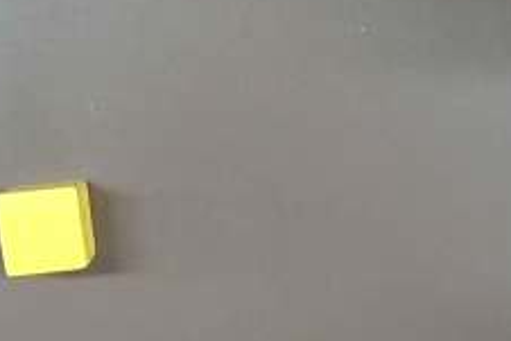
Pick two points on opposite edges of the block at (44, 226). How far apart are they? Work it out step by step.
True size ≈ 5.0 cm
Edge pixels: (40, 186), (50, 271)
Apparent size = √((50 − 40)² + (271 − 186)²) = 86 px
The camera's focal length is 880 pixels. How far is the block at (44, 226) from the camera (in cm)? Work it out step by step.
Depth = focal length × true size / apparent size = 880 × 5.0 / 86 = 51.2 cm
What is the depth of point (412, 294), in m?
0.567
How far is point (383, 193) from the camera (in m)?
0.553
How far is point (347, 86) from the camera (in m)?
0.539
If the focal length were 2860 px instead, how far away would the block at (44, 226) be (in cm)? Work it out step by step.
Depth = focal length × true size / apparent size = 2860 × 5.0 / 86 = 166.3 cm
